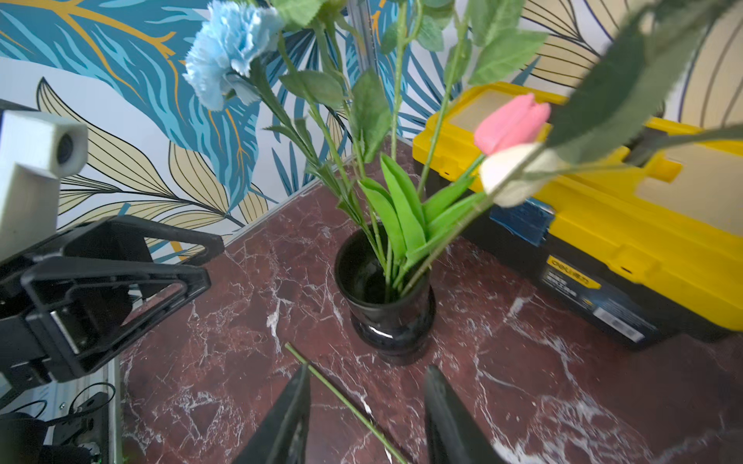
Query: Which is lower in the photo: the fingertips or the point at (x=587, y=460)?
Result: the point at (x=587, y=460)
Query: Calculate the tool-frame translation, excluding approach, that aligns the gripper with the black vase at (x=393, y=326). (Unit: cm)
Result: right by 2.6cm, down by 11.0cm
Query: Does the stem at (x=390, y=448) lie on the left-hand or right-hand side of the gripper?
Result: right
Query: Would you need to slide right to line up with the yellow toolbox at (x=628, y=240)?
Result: yes
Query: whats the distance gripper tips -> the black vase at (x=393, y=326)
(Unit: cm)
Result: 17.2cm
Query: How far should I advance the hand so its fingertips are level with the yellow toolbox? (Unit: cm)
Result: 14.4cm
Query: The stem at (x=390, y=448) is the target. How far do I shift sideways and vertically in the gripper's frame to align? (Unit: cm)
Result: right by 2.8cm, down by 26.0cm
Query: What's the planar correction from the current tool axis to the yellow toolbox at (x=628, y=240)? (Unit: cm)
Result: right by 23.4cm, down by 2.6cm
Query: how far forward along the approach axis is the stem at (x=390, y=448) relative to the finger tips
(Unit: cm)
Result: 10.1cm
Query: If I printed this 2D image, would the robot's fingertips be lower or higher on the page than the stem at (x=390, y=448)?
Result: higher
